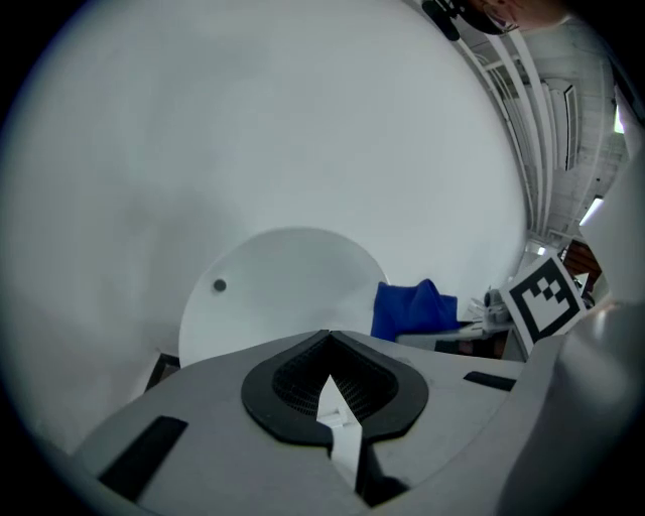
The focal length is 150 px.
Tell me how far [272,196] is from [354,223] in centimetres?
30.1

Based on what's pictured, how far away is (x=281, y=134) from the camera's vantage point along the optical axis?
38.3cm

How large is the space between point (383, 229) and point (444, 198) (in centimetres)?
46.0

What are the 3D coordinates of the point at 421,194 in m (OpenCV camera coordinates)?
(0.449, -0.298, 0.615)

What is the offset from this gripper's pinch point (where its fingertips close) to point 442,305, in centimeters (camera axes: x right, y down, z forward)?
(13.2, 0.5, 4.2)

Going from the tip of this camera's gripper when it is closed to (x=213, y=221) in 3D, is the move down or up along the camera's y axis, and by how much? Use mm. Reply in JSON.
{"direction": "up", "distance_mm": 166}

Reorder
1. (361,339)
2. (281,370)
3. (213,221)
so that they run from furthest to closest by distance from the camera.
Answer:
(213,221) → (361,339) → (281,370)

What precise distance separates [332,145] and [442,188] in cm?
63.6

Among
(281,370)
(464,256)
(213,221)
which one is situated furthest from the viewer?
(464,256)

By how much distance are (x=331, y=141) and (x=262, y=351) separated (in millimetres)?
569

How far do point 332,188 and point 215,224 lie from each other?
39.5 centimetres

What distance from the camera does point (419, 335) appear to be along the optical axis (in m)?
0.141

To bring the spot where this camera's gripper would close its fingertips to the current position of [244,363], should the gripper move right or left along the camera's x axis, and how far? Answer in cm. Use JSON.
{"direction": "left", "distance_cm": 4.9}

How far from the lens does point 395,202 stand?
0.583m

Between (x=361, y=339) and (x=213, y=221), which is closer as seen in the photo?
(x=361, y=339)

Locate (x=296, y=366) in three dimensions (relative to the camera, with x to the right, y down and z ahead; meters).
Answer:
(-0.016, 0.059, 0.071)

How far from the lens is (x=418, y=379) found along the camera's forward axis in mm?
49

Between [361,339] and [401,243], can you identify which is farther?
[401,243]

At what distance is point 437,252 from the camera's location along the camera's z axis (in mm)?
782

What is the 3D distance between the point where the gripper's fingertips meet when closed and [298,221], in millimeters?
428

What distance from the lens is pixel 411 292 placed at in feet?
0.565

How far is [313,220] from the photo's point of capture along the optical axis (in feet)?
1.653

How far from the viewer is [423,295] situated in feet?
0.516

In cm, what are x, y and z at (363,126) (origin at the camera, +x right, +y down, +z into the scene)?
(13.6, -47.8, 44.5)

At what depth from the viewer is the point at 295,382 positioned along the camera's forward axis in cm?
6.9

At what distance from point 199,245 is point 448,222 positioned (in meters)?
1.189

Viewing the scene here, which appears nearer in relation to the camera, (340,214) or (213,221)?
(213,221)
